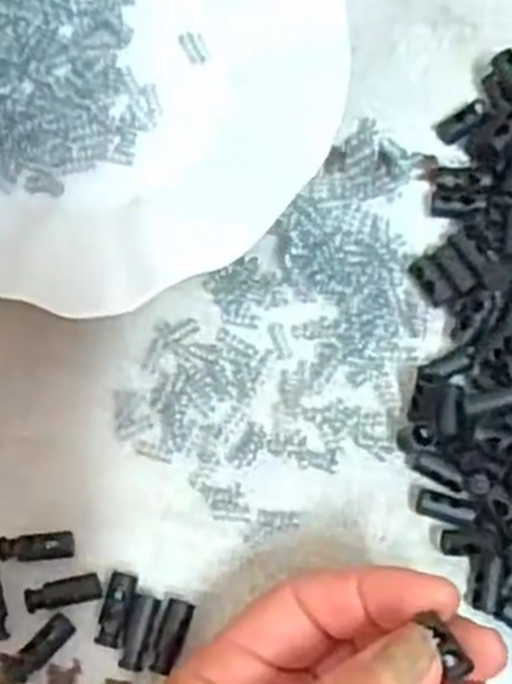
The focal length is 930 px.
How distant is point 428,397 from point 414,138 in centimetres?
10.1

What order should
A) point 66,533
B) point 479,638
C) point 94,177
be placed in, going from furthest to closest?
point 94,177 > point 66,533 > point 479,638

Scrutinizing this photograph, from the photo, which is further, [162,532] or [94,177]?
[94,177]

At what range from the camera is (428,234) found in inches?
13.55

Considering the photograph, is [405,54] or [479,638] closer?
[479,638]

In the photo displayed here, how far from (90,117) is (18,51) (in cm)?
3.6

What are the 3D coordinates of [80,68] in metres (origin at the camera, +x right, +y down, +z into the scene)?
(-0.064, -0.099, 0.348)

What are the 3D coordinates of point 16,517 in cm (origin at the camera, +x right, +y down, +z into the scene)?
(-8.1, 5.9, 30.8)

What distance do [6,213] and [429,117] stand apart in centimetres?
15.9

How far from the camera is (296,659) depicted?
262mm

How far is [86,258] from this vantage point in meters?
0.319

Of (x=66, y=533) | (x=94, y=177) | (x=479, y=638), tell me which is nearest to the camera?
(x=479, y=638)

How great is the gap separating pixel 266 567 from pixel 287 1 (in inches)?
8.00

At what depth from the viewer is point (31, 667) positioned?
29.3cm

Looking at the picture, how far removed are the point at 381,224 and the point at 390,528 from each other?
109 mm

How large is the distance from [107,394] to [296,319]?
7.1 cm

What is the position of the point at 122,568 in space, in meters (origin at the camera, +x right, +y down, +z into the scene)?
(-0.044, 0.075, 0.304)

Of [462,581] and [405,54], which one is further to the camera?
[405,54]

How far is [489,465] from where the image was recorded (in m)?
0.311

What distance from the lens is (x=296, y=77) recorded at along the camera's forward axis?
339mm

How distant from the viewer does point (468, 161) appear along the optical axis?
352 mm

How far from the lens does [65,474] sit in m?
0.314

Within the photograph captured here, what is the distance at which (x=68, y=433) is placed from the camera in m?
0.319
